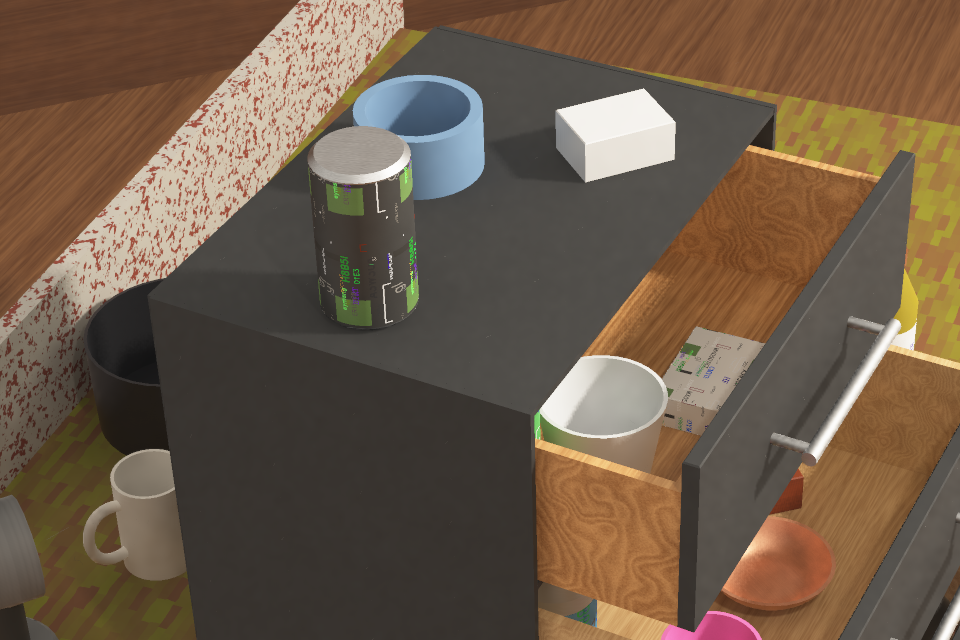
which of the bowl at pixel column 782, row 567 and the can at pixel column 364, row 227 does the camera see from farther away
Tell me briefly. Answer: The bowl is the farther one.
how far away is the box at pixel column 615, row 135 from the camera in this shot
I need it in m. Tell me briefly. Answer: The depth is 1.64 metres.
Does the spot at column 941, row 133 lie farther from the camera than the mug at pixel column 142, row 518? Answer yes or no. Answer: yes
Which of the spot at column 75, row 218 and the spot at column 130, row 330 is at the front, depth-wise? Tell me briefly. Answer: the spot at column 130, row 330
